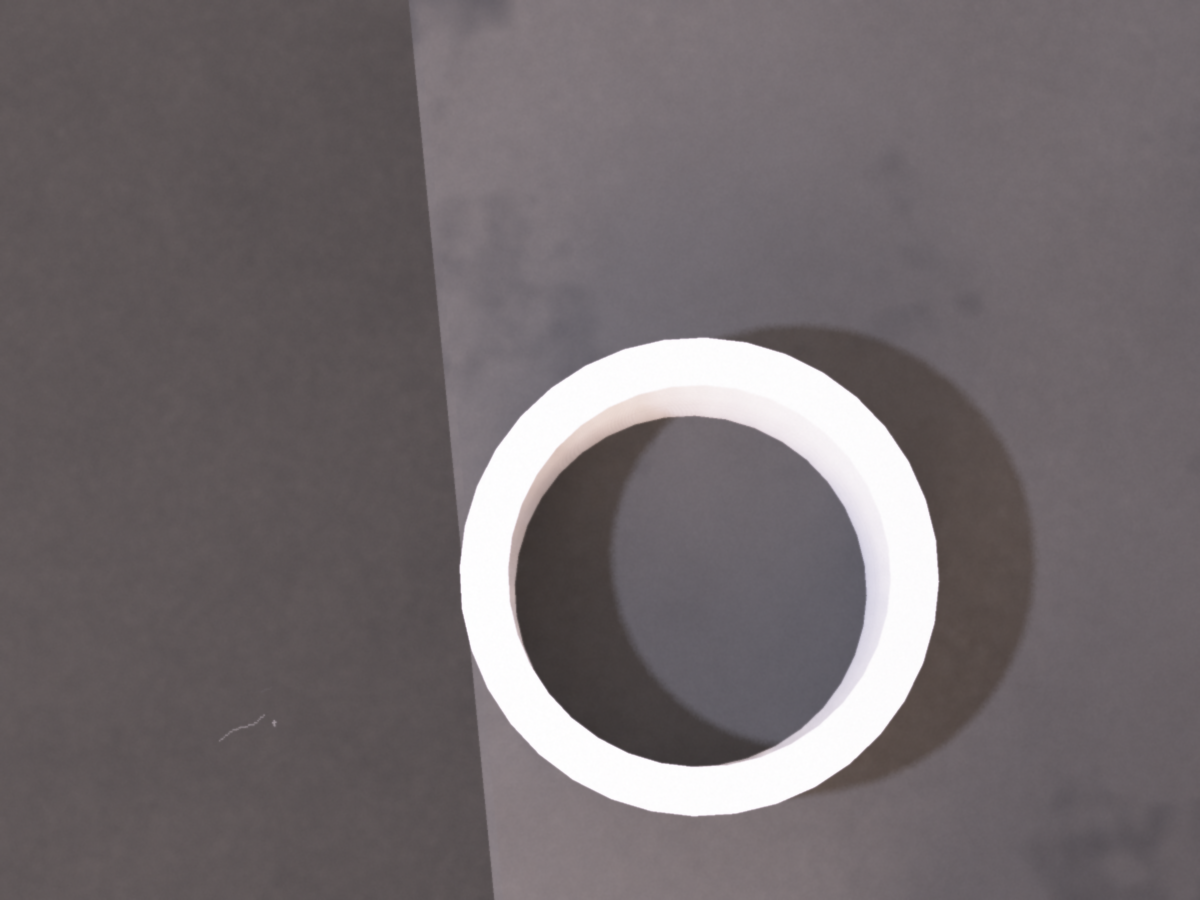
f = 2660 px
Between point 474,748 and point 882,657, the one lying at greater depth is point 474,748.
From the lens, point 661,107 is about 0.587m away.
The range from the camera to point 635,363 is 0.531m.
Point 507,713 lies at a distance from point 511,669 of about 0.009m.
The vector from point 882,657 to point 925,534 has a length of 0.026m.
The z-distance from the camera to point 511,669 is 0.524m.
